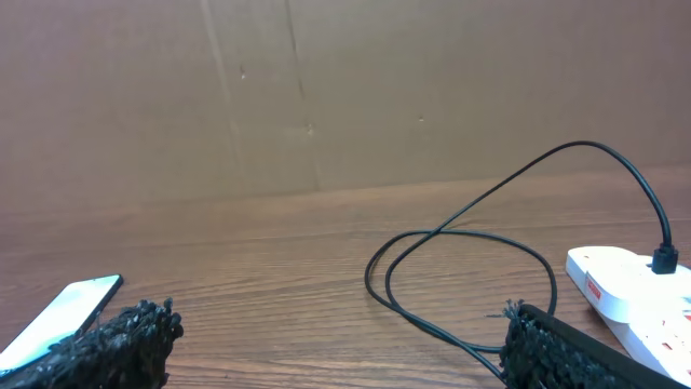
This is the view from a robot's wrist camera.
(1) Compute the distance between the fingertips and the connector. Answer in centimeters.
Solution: 29.5 cm
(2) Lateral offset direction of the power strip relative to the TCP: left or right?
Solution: Right
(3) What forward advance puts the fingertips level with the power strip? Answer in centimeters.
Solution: 13.1 cm
